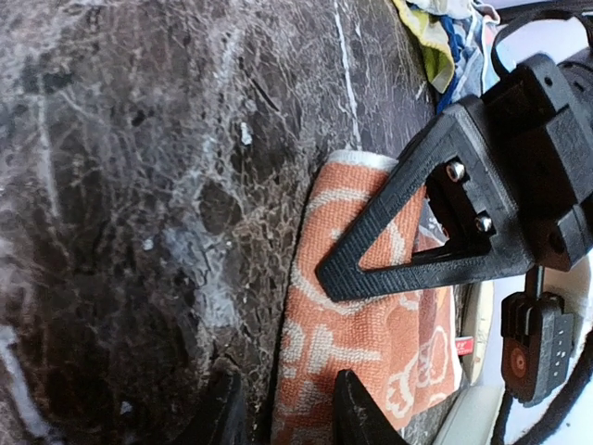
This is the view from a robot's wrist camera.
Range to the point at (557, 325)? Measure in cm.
The depth is 9.7 centimeters.

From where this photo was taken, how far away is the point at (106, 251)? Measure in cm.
Its depth is about 7.2 centimeters.

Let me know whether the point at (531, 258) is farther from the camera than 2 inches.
Yep.

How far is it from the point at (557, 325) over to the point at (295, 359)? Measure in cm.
About 11.4 centimeters, straight-line.

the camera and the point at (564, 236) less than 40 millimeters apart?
Nope.

